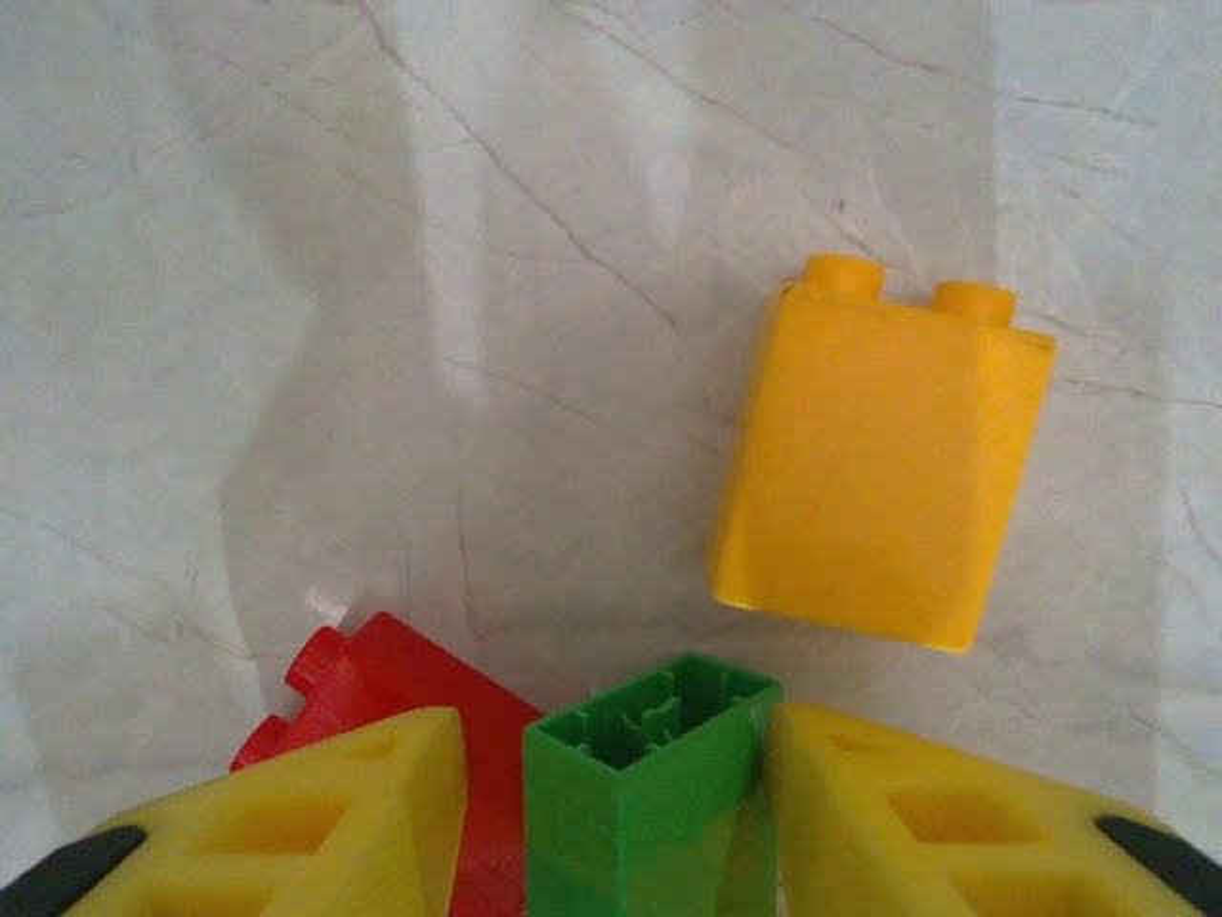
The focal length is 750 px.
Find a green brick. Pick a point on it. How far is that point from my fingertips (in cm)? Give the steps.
Where the fingertips would meet: at (614, 744), depth ≈ 9.3 cm
Green brick: at (648, 782), depth ≈ 8.0 cm
Forward = object depth − fingertip depth = 8.0 − 9.3 = -1.3 cm
Right of the fingertips ≈ 0.3 cm
Down from the fingertips ≈ -0.1 cm
Total distance = √(forward² + right² + down²) = √((-1.3)² + 0.3² + (-0.1)²) = 1.3 cm
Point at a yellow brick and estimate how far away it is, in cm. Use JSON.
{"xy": [883, 469], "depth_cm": 8.6}
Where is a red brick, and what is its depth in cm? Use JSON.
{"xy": [382, 688], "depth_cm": 10.0}
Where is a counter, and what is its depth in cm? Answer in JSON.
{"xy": [287, 287], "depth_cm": 10.3}
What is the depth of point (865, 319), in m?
0.08
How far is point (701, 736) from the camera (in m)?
0.09
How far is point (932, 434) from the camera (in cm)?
8.5
